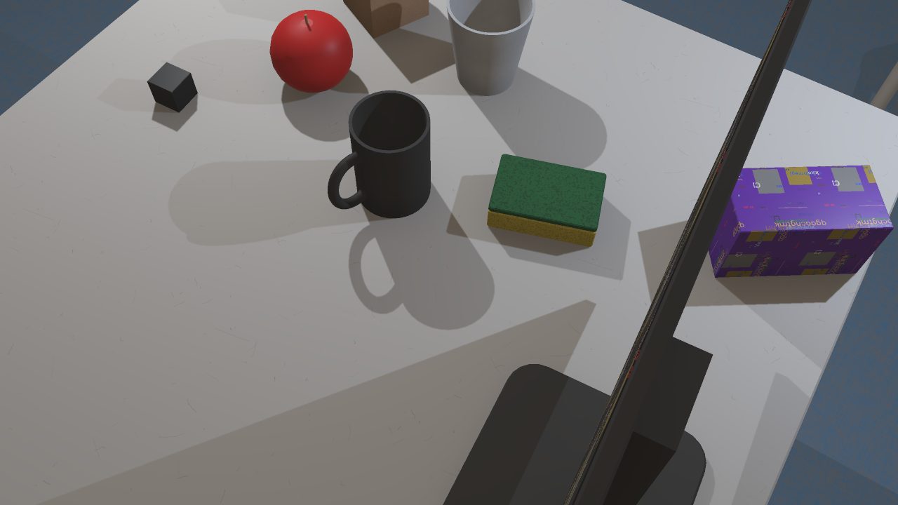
Has the cup @ [486, 51] got more than 400 millimeters of space between it and the camera? Return a boolean. true
What distance is the mug @ [386, 171] from the camera at? 729 millimeters
How far away from the viewer does the box @ [800, 222] sit? 704 millimeters
Of point [439, 104] and point [532, 504], which lies nearer to the camera? point [532, 504]
Give the depth of the block @ [172, 87] relative to the camera. 832 millimeters
Point [682, 445] and point [438, 110]: which one is nearer to the camera? point [682, 445]
How far off is the box @ [800, 222] from the cup @ [486, 51]? 323 millimeters
Between point [391, 452] and point [652, 425], which is at greater depth? point [391, 452]
